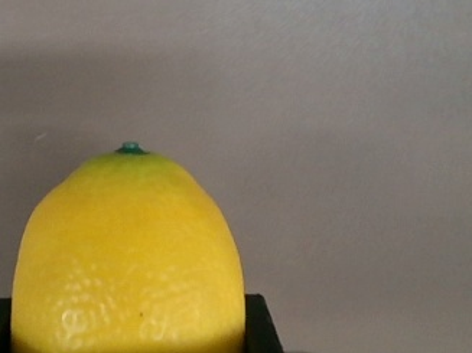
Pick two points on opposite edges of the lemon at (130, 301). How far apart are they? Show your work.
True span ≈ 5.5 cm
Opposite edges: (13, 301), (243, 301)
Span in pixels = 243 − 13 = 230 px
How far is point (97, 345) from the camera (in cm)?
11.8
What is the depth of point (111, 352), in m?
0.118
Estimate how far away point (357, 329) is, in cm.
26.6
